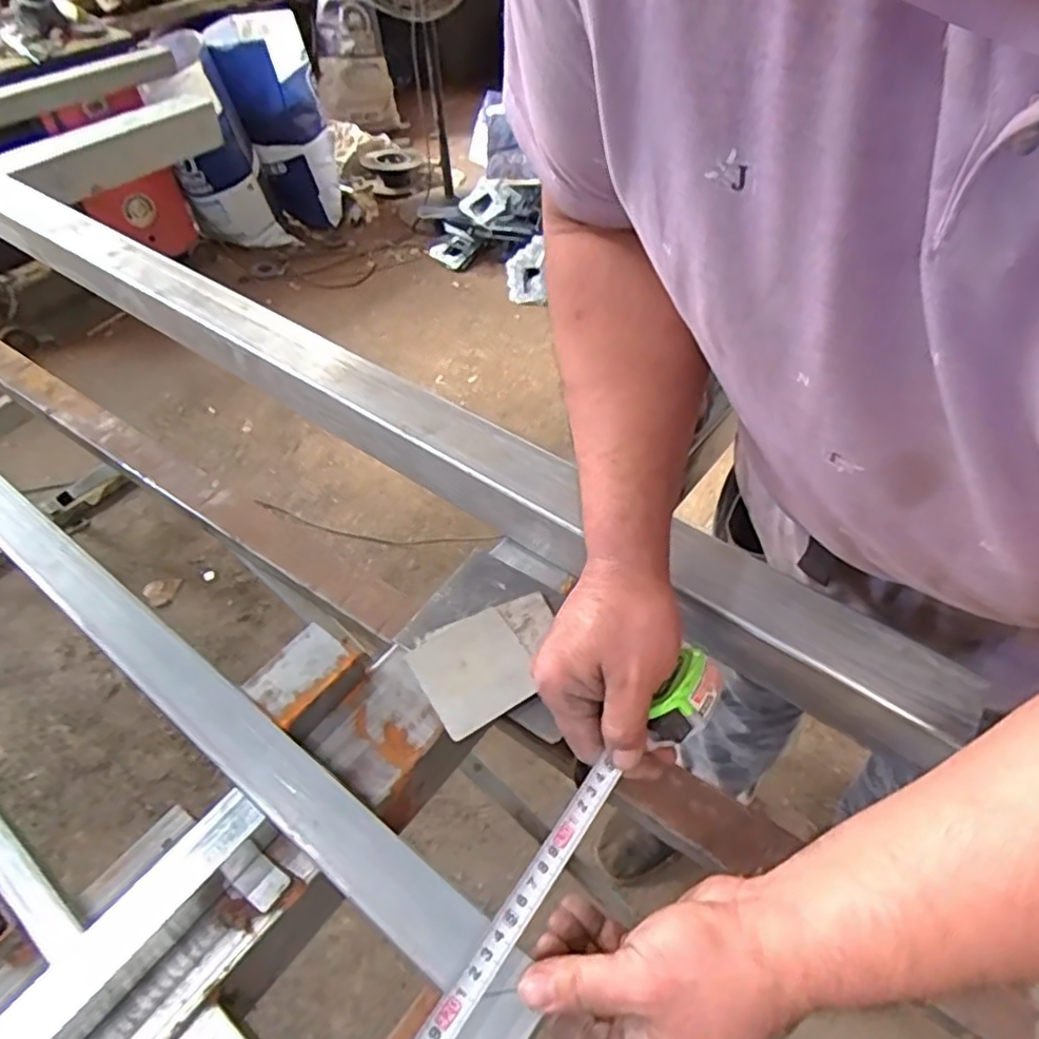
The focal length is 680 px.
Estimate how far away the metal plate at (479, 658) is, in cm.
51.0
